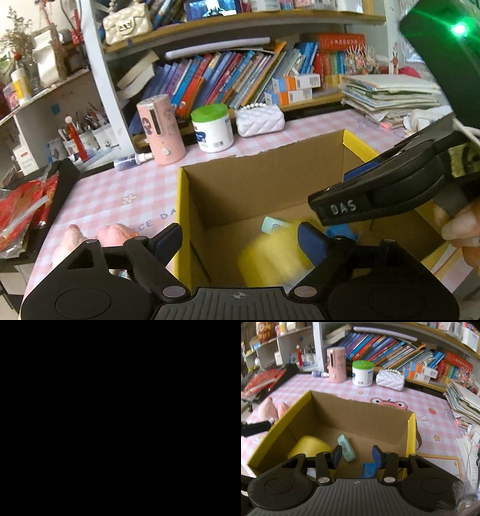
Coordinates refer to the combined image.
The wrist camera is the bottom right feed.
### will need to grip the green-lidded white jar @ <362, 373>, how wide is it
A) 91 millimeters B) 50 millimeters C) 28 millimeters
A) 91 millimeters

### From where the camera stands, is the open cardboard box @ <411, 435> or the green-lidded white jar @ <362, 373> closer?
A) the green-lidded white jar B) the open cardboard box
B) the open cardboard box

